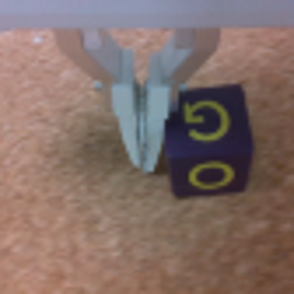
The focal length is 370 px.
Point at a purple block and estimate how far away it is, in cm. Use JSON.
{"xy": [208, 148], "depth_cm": 15.3}
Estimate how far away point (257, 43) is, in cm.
22.9
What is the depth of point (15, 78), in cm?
24.7
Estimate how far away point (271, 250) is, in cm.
16.0
